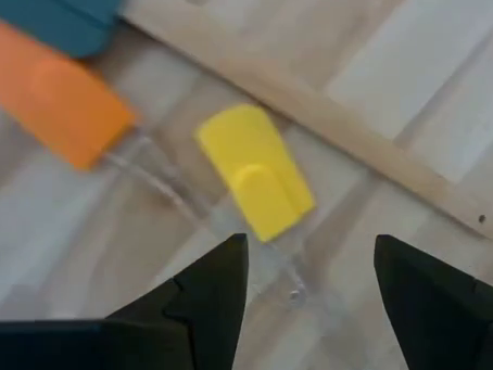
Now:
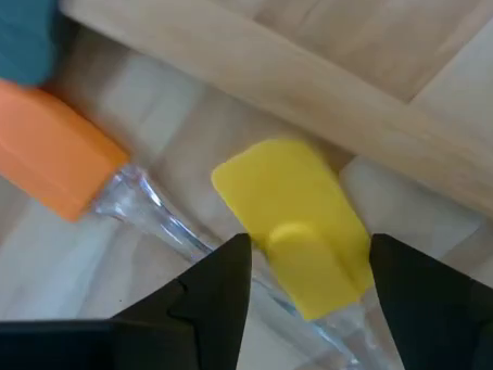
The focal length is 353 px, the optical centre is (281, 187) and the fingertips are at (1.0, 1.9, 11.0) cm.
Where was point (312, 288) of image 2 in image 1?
[269, 211]
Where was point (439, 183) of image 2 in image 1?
[342, 141]
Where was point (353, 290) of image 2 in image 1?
[295, 213]
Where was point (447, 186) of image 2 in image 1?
[347, 143]
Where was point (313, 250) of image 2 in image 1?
[269, 183]
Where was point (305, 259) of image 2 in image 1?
[263, 190]
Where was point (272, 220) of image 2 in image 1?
[241, 162]
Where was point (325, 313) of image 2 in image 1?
[275, 234]
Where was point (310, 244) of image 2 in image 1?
[267, 179]
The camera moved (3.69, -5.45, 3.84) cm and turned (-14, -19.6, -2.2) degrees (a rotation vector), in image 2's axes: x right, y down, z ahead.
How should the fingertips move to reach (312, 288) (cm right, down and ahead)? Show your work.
Same point in image 1: (269, 211)
Lens distortion: small
Corrected for the turn = (269, 211) rotated by (14, 19.6, 2.2) degrees = (395, 124)
Disparity in y = 124 - 288 = -164 px
Pixels from centre = 124 - 187 = -63 px
Depth = (focal length * move down - pixels from centre * move ahead) / disparity = (353 * (-5.45) - (-63) * 3.84) / (-164) = (-1923.85 - (-241.92)) / (-164) = -1681.93 / (-164) = 10.3 cm
Right of the camera = (x - centre x) * depth / focal length = (312 - 281) * 10.3 / 353 = 0.9 cm
Down from the camera = (y - centre y) * depth / focal length = (288 - 187) * 10.3 / 353 = 2.9 cm
Offset = (right, down, depth) - fingertips = (0.9, 2.9, 10.3) - (1.0, 1.9, 11.0) = (-0.1, 1.0, -0.7) cm
Would the fingertips close on that exact spot? yes
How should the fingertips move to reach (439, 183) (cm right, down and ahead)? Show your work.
Same point in image 1: (342, 141)
Lens distortion: small
Corrected for the turn = (342, 141) rotated by (14, 19.6, 2.2) degrees = (495, 40)
Disparity in y = 40 - 183 = -143 px
Pixels from centre = 40 - 187 = -147 px
Depth = (focal length * move down - pixels from centre * move ahead) / disparity = (353 * (-5.45) - (-147) * 3.84) / (-143) = (-1923.85 - (-564.48)) / (-143) = -1359.37 / (-143) = 9.5 cm
Right of the camera = (x - centre x) * depth / focal length = (439 - 281) * 9.5 / 353 = 4.3 cm
Down from the camera = (y - centre y) * depth / focal length = (183 - 187) * 9.5 / 353 = -0.1 cm
Offset = (right, down, depth) - fingertips = (4.3, -0.1, 9.5) - (1.0, 1.9, 11.0) = (3.3, -2.0, -1.5) cm
Would the fingertips close on that exact spot? no
